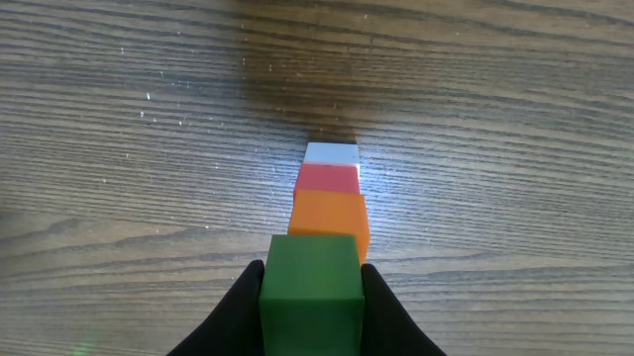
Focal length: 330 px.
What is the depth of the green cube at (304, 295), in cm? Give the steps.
Actual span ≈ 2.5 cm
Edges: (261, 295), (363, 295)
Apparent span = 363 - 261 = 102 px
Depth = focal length · actual span / apparent span = 330 · 2.5 / 102 = 8.1 cm
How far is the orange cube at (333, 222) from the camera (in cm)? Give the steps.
Actual span ≈ 2.6 cm
Edges: (292, 213), (369, 231)
Apparent span = √((369 - 292)² + (231 - 213)²) = 79 px
Depth = focal length · actual span / apparent span = 330 · 2.6 / 79 = 10.9 cm
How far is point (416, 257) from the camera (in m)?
0.20
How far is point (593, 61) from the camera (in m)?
0.14
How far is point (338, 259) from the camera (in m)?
0.09
